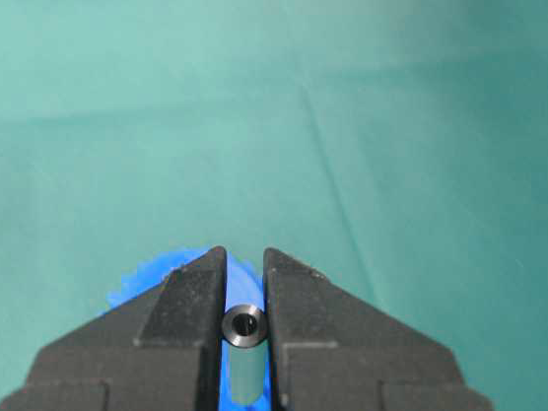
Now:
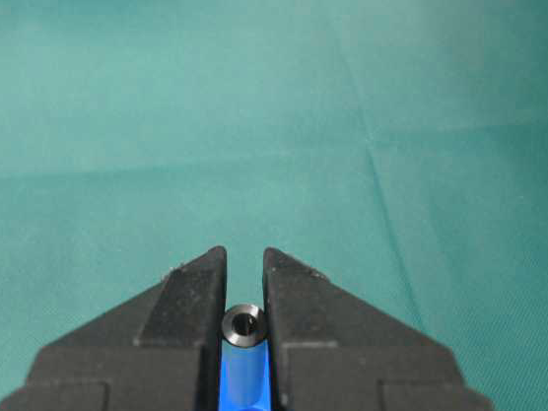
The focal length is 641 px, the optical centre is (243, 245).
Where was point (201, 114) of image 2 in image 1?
[149, 64]
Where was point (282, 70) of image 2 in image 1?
[223, 21]
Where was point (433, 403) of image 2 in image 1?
on the gripper
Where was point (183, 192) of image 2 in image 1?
[135, 133]
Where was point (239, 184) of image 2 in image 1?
[186, 124]
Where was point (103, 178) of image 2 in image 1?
[60, 125]
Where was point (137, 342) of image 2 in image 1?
on the gripper
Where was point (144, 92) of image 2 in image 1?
[95, 46]
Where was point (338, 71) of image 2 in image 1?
[276, 19]
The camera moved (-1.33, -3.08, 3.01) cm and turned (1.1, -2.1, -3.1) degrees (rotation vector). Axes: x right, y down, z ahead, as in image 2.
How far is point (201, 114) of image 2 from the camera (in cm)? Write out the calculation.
Same point in image 1: (149, 64)
Lens distortion: small
With the camera's turn undone = (149, 64) rotated by (-1.1, 2.1, 3.1) degrees = (183, 74)
Parallax in y = 74 - 114 = -40 px
Pixels from centre = 74 - 245 = -171 px
Depth = (focal length * move down - pixels from centre * move ahead) / parallax = (641 * (-3.08) - (-171) * 3.01) / (-40) = (-1974.28 - (-514.71)) / (-40) = -1459.57 / (-40) = 36.5 cm
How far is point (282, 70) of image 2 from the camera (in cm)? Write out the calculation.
Same point in image 1: (223, 21)
Lens distortion: small
With the camera's turn undone = (223, 21) rotated by (-1.1, 2.1, 3.1) degrees = (258, 35)
Parallax in y = 35 - 70 = -35 px
Pixels from centre = 35 - 245 = -210 px
Depth = (focal length * move down - pixels from centre * move ahead) / parallax = (641 * (-3.08) - (-210) * 3.01) / (-35) = (-1974.28 - (-632.1)) / (-35) = -1342.18 / (-35) = 38.3 cm
